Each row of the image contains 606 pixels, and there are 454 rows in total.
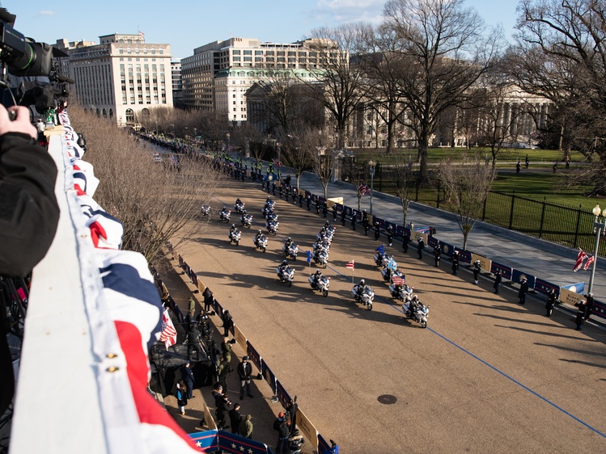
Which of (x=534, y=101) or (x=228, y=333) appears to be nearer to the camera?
(x=228, y=333)

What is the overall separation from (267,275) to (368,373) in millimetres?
9420

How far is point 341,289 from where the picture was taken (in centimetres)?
2117

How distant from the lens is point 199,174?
26519 millimetres

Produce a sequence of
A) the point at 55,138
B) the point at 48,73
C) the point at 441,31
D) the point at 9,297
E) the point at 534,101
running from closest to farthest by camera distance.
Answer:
the point at 9,297, the point at 55,138, the point at 48,73, the point at 441,31, the point at 534,101

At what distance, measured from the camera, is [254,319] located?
60.1ft

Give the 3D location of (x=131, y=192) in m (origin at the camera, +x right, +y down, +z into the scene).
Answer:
(-5.81, -1.16, 17.78)

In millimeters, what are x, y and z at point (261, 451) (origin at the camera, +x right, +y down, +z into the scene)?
(-823, 4488, 10453)

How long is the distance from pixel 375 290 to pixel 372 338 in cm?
456

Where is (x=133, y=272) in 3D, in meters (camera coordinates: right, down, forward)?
(-0.74, 0.20, 2.29)

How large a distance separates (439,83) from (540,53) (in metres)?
8.28

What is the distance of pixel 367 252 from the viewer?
86.7 ft

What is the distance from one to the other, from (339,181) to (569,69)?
70.3 ft

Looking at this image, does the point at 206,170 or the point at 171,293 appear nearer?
the point at 171,293

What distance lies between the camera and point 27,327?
5.84 feet

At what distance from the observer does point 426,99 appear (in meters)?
44.7

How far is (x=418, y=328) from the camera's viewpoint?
1761 centimetres

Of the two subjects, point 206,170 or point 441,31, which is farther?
point 441,31

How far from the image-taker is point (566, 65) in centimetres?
3814

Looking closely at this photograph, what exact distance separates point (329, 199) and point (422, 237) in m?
11.0

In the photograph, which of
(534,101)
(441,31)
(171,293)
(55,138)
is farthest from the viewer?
(534,101)

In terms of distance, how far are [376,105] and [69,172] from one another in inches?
2087

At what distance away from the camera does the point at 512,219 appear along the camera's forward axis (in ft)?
103
